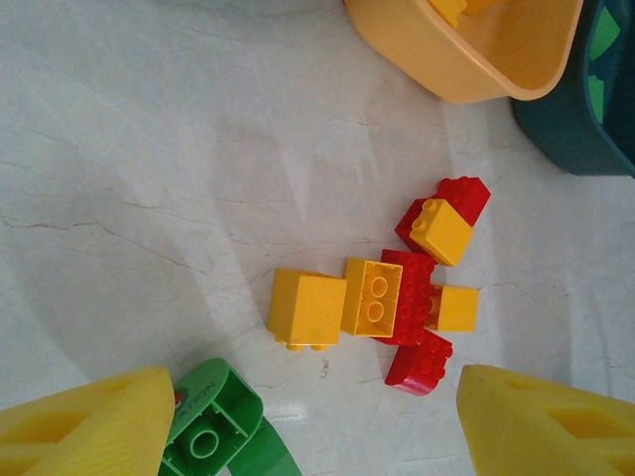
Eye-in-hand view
The gripper's remaining advance to be level with the red lego at (418, 369) is 13.7 centimeters.
With respect to the fingers, the red lego at (418, 369) is located on the right.
